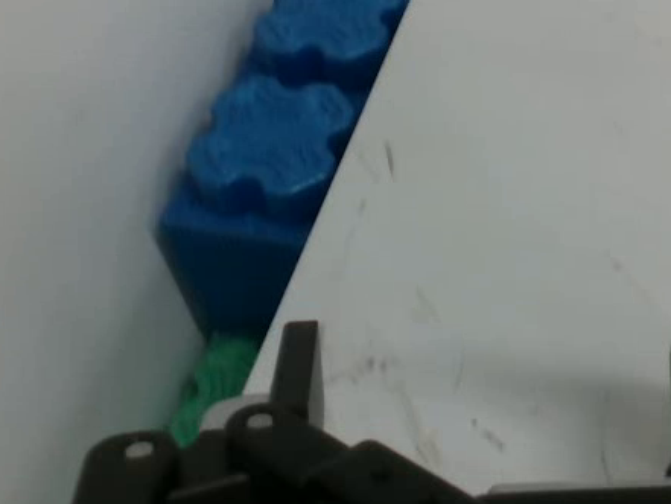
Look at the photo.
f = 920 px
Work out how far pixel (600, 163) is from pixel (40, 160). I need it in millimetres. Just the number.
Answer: 365
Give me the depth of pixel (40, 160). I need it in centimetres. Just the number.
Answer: 58.8
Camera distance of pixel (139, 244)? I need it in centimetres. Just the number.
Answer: 71.8
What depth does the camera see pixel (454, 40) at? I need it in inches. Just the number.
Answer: 27.9
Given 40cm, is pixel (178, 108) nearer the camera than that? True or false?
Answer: False
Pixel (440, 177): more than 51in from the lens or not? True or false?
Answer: False
